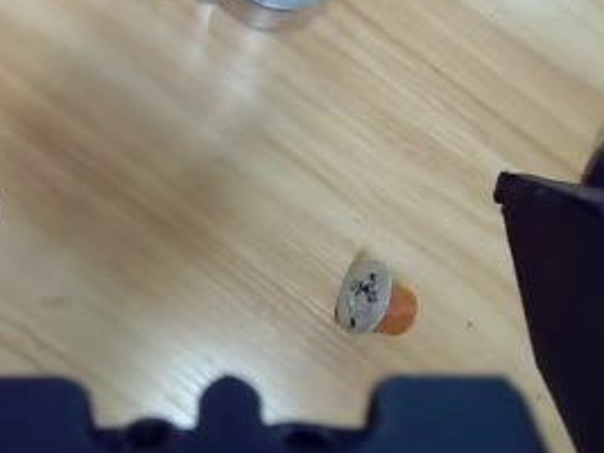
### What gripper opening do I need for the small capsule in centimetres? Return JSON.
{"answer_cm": 3.8}

